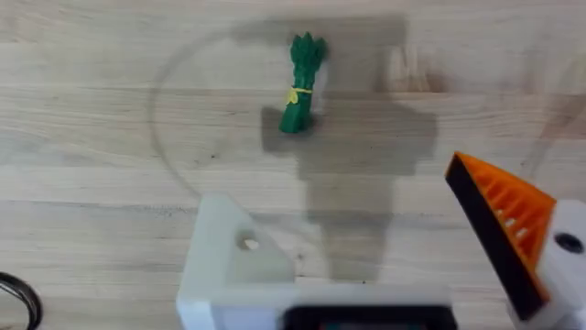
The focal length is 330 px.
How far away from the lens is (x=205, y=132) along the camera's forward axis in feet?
1.254

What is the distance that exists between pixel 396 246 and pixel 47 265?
43.3 centimetres

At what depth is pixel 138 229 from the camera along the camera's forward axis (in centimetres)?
40.5

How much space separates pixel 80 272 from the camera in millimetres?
418

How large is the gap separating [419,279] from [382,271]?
0.045 metres

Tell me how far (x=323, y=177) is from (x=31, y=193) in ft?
1.167

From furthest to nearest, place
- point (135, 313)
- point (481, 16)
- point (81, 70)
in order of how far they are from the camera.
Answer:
point (135, 313) → point (81, 70) → point (481, 16)

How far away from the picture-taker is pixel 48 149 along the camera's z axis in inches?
15.63

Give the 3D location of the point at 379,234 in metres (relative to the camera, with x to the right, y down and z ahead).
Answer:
(0.104, 0.076, 0.388)

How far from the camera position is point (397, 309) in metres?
0.101

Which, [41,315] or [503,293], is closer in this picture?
[503,293]

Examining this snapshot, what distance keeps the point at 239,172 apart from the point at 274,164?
42 millimetres

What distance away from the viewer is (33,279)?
1.393ft

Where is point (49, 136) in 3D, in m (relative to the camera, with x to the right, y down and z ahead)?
(-0.285, -0.038, 0.395)

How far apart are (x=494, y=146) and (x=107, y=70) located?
1.451ft

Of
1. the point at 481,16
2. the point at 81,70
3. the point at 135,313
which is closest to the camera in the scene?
the point at 481,16

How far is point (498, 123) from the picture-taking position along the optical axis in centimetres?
36.0

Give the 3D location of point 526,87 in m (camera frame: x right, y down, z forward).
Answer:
(0.249, -0.085, 0.353)

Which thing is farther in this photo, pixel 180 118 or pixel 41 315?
pixel 41 315

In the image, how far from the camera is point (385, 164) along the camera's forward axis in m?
0.374

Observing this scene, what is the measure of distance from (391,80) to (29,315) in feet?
1.747

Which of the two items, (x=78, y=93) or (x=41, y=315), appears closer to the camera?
(x=78, y=93)

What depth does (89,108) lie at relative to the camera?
1.274ft
